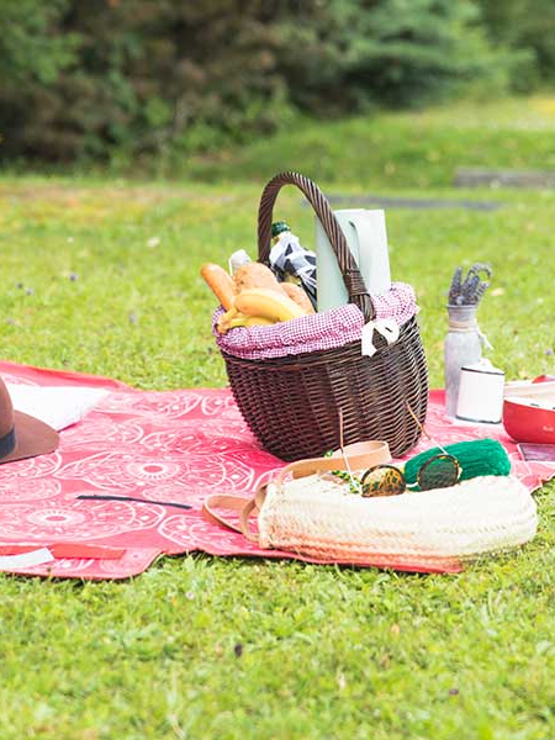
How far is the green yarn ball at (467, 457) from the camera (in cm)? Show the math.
Edge pixels: (403, 468), (508, 455)
Actual size ~ 29.5 cm
Size in the image = sqrt((508 - 403)**2 + (468 - 455)**2) = 106 px
Focal length ~ 1180 px
Distance = focal length * actual size / size in the image = 1180 * 29.5 / 106 = 328.4 cm
